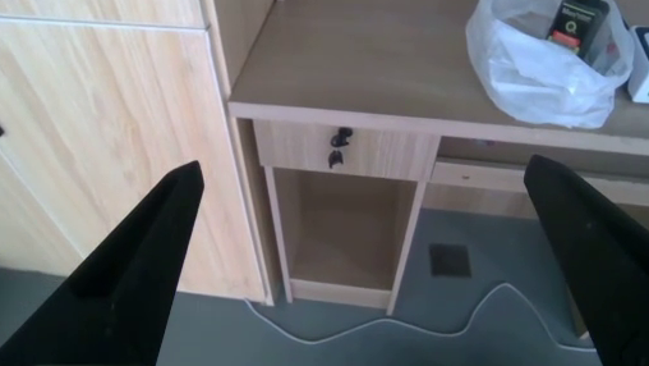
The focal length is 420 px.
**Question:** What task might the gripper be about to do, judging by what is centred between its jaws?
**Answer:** Possibly opening the desk drawer

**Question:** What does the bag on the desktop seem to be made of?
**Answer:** It seems to be made of thin white plastic.

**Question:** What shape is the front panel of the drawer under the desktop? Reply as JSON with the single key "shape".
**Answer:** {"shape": "rectangle"}

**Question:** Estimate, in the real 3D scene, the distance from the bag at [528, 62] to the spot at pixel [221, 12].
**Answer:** approximately 41.0 centimetres

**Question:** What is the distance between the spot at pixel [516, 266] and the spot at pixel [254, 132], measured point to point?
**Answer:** approximately 90.1 centimetres

